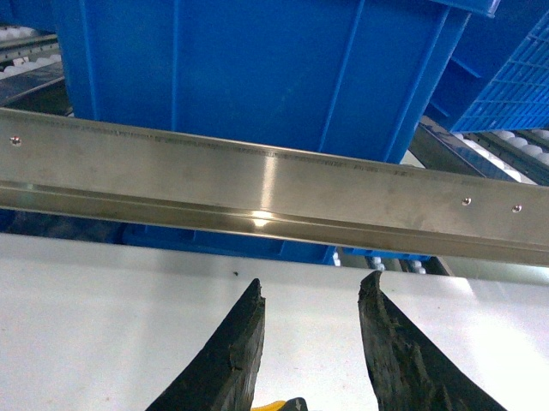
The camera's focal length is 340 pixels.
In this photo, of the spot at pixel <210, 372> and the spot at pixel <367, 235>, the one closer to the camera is the spot at pixel <210, 372>.
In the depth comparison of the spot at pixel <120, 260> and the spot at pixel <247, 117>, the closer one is the spot at pixel <247, 117>.
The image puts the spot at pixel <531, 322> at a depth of 44 centimetres.
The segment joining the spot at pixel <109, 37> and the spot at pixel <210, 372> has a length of 28 centimetres.
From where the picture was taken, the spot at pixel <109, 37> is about 26 centimetres away.
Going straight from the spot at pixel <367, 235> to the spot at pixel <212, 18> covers 24 centimetres.
